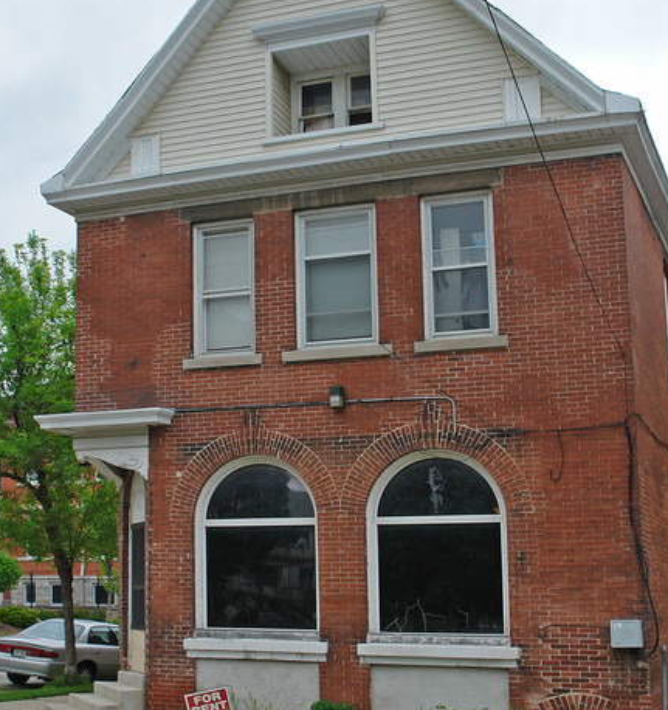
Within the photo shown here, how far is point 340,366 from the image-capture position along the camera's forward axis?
1406 centimetres

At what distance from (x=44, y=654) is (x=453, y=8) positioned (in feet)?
48.1

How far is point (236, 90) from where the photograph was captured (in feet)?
50.3

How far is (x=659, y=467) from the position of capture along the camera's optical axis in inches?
575

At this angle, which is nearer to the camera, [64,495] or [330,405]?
[330,405]

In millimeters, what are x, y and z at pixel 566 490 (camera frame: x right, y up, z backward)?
(2638, -1539, -12809)

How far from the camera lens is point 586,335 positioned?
13021 millimetres

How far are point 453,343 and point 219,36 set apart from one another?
556cm

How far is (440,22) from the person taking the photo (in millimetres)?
14319

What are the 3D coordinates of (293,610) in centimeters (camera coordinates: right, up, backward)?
(-49, -313, -1407)

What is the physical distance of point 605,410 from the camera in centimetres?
1281

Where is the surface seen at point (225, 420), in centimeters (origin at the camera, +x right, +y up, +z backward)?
(-138, -84, -1459)

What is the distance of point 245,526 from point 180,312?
295 centimetres

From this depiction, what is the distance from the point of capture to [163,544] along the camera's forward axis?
14762 mm

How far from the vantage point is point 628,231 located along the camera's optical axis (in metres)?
13.3

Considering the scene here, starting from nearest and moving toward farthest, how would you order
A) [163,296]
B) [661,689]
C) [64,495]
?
1. [661,689]
2. [163,296]
3. [64,495]

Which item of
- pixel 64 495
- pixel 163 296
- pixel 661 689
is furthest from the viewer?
pixel 64 495

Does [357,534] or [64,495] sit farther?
[64,495]

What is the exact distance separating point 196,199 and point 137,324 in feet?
6.09

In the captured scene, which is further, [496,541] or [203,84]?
[203,84]

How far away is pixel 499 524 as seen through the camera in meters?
13.2

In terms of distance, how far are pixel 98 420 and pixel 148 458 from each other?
80 centimetres

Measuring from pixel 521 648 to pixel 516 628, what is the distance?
224mm
